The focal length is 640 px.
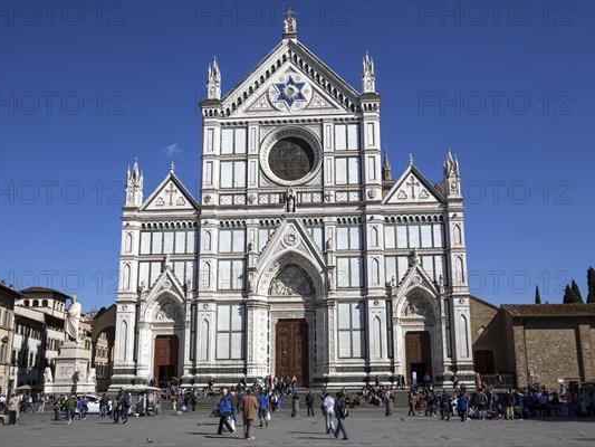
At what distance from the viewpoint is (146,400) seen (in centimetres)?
3300

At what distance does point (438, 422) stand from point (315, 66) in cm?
2750

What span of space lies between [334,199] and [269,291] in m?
7.52

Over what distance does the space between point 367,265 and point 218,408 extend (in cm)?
2066

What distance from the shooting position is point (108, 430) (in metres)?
23.7

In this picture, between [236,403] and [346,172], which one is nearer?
[236,403]

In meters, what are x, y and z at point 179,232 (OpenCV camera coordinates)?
(-8.01, 0.64, 43.19)

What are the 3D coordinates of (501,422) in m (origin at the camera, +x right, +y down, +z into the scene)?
(8.66, 8.44, 26.87)

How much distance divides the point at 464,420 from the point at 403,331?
13.4 metres

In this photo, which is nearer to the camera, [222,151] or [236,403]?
[236,403]

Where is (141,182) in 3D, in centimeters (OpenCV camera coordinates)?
(-1080, -282, 4410)

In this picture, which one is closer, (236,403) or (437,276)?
(236,403)

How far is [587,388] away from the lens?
3933cm

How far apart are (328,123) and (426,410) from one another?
68.6ft

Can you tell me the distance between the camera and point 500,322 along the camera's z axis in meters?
43.9

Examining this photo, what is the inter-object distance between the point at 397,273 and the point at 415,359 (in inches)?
220

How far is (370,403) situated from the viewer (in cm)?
3599

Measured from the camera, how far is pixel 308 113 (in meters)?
44.6

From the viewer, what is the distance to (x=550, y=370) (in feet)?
135

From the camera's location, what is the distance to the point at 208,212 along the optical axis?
42790 mm

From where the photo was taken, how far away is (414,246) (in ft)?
136
